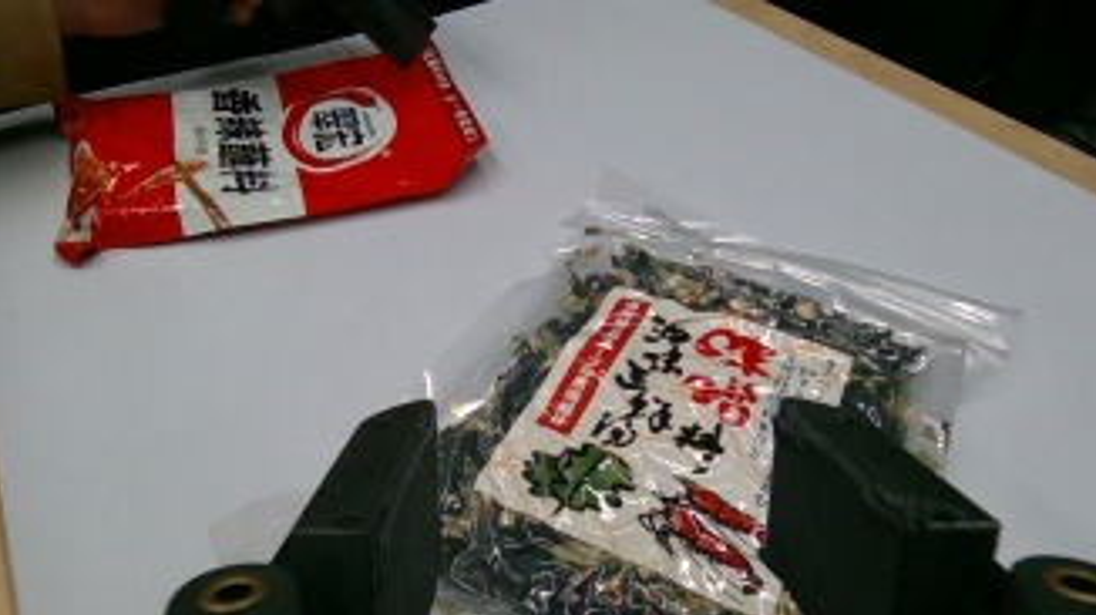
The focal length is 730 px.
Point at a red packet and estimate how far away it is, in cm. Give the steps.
Pixel: (344, 136)
Edge pixels: (72, 182), (464, 104)
Size in the image = sqrt((464 - 72)**2 + (182 - 104)**2) = 400 px
Actual size ~ 20.3 cm
Distance from the camera = focal length * actual size / size in the image = 730 * 20.3 / 400 = 37.0 cm
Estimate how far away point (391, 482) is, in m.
0.08
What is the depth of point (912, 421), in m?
0.26
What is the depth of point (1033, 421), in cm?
27.6
